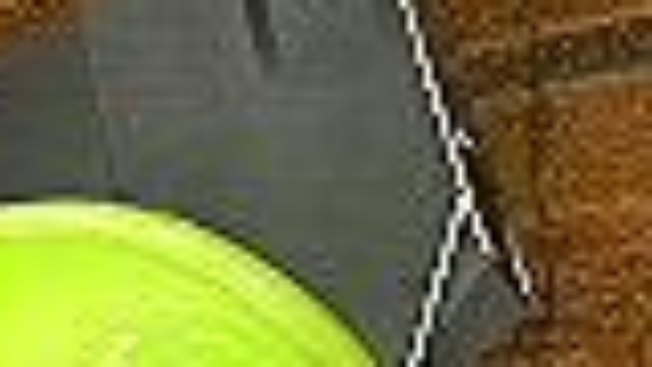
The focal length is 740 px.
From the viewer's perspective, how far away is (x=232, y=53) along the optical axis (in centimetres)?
48.8

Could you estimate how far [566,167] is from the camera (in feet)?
2.30

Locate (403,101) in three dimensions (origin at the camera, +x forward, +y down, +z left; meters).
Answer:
(0.450, -0.048, -0.046)

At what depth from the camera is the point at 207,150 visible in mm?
483

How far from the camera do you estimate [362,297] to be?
42.9 cm

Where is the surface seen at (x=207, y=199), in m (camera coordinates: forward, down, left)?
(0.477, 0.011, 0.077)

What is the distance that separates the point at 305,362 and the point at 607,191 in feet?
2.01

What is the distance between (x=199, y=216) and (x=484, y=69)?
367mm

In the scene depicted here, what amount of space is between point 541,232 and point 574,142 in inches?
3.49

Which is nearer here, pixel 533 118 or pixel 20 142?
pixel 20 142

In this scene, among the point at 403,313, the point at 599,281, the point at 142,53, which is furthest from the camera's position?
the point at 599,281

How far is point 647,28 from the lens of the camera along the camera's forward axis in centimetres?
69.5

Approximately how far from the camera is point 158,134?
1.630ft

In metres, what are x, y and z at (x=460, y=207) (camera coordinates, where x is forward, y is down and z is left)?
(0.423, 0.015, -0.076)

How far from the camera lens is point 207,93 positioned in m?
0.49

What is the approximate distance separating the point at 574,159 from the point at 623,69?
92 millimetres

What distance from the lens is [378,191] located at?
1.450ft

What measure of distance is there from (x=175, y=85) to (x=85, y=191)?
119 mm

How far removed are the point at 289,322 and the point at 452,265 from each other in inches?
11.91

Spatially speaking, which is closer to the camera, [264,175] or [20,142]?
[264,175]

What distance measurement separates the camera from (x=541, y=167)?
0.71m

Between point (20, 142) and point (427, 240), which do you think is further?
point (20, 142)

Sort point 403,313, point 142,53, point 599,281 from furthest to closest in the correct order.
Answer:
point 599,281 → point 142,53 → point 403,313
